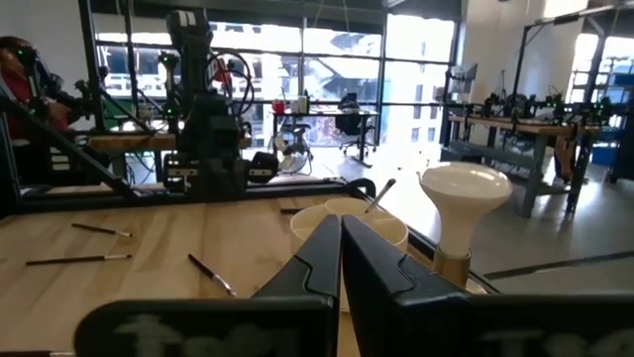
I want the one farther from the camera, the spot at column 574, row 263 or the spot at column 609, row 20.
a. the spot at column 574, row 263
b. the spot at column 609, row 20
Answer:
b
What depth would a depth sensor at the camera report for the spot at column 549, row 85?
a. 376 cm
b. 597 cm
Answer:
a
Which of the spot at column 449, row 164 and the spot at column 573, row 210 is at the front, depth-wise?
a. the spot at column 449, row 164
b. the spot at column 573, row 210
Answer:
a
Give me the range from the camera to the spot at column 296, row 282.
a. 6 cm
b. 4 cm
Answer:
a
